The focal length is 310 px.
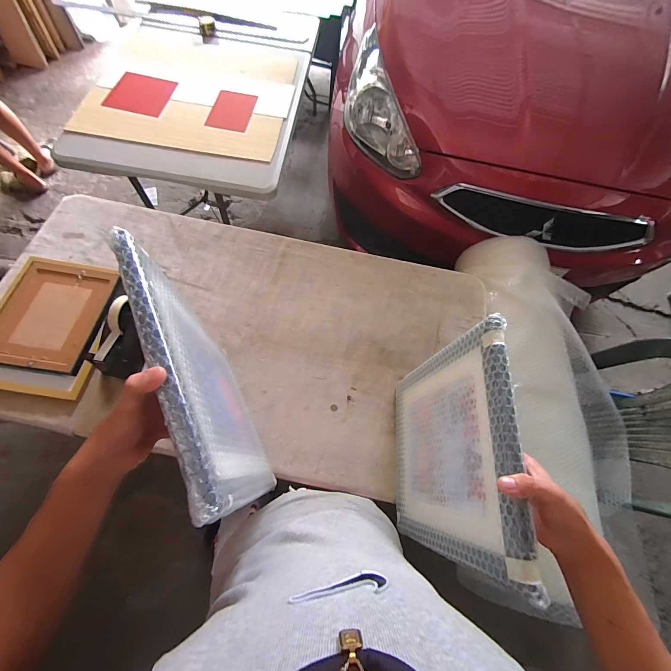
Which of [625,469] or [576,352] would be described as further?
[576,352]

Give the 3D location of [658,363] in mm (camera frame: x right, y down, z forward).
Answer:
(1688, 146, 1628)

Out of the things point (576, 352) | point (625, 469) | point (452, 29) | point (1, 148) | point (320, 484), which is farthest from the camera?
point (1, 148)

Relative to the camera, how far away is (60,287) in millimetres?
754

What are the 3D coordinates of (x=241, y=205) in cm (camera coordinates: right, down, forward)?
(-58.8, -81.7, 194.8)

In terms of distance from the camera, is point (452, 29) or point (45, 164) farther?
point (45, 164)

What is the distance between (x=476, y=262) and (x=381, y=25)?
2.888 ft

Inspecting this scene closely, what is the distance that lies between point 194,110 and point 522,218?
1207 millimetres

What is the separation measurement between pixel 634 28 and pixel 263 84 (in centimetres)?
153.3

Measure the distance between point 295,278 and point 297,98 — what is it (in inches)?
31.26

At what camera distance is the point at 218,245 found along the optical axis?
2.854 feet

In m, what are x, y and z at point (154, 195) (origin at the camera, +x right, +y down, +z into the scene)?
(-1.101, -0.852, 1.883)

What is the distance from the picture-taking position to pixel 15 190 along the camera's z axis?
1776 mm

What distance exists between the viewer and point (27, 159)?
181.5 centimetres

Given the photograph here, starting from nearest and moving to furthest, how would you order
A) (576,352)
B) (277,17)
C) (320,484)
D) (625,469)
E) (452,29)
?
(320,484) < (625,469) < (576,352) < (452,29) < (277,17)

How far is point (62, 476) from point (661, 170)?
2017mm

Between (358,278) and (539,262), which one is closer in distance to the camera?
(358,278)

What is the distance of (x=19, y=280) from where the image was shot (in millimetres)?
752

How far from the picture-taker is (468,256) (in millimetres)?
1131

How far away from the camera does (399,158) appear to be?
3.798 ft

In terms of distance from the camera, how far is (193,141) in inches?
41.53

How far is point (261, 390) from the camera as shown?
0.710 metres

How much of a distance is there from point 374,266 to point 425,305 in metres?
0.181
